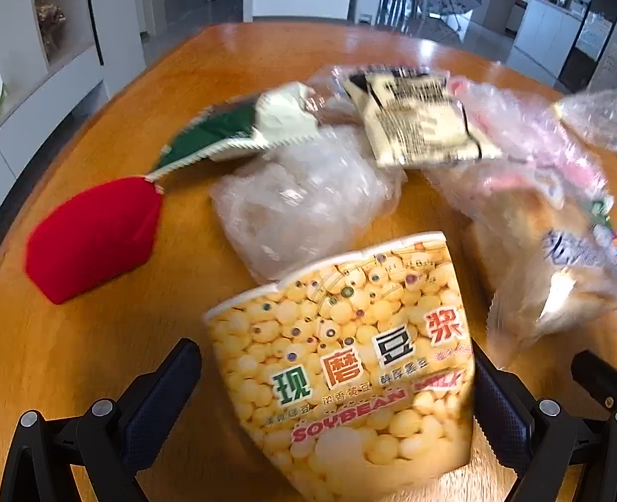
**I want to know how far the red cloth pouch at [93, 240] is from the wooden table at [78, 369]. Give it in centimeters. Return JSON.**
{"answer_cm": 6.2}

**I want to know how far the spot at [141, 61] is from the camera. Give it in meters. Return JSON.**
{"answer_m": 1.161}

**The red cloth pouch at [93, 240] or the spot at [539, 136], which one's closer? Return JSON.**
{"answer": "red cloth pouch at [93, 240]"}

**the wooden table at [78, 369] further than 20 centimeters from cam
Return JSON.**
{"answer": false}

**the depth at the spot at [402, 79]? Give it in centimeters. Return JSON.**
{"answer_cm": 14.4}

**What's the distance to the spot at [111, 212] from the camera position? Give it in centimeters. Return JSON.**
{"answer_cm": 12.3}

